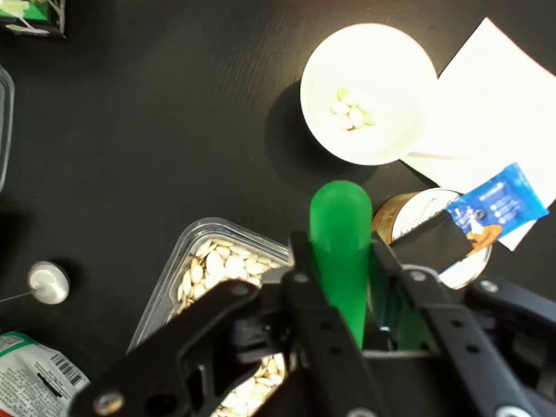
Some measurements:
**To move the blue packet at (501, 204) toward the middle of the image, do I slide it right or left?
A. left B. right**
A

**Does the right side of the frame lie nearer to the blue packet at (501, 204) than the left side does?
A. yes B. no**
A

